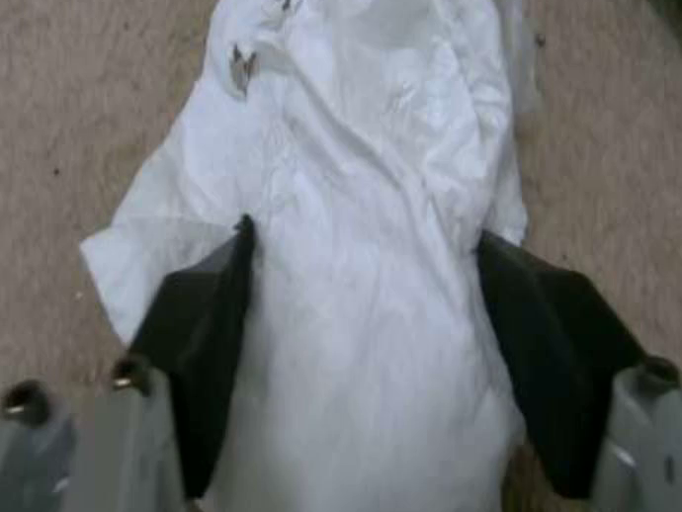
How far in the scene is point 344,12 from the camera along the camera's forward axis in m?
0.128

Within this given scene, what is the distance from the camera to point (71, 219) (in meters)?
0.142

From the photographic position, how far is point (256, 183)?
0.125 m

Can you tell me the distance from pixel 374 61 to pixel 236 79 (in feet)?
0.122

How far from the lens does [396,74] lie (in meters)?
0.124

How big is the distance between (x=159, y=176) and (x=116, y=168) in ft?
0.098

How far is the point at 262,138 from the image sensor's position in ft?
0.417

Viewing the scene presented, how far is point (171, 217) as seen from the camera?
12.4 centimetres

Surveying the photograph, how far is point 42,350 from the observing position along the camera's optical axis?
131 mm

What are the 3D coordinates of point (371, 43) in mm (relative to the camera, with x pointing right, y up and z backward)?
(8, 41, -126)

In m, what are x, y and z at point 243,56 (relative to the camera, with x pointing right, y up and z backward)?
(-0.026, 0.040, -0.131)

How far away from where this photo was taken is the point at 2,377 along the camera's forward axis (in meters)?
0.131

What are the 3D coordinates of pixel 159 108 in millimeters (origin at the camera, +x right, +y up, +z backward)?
(-59, 36, -156)

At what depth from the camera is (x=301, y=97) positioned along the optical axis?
0.125 meters
